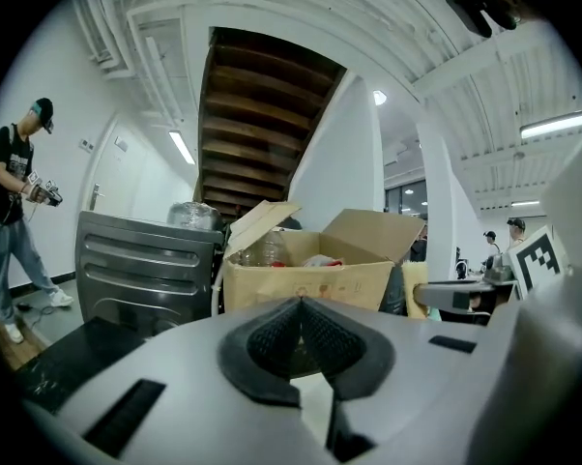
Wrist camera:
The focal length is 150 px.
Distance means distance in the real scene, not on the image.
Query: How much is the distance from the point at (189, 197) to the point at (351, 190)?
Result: I get 3828 millimetres.
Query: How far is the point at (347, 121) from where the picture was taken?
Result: The point at (347, 121) sits about 1016 millimetres away.
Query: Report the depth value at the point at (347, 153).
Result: It's roughly 1004 millimetres from the lens.
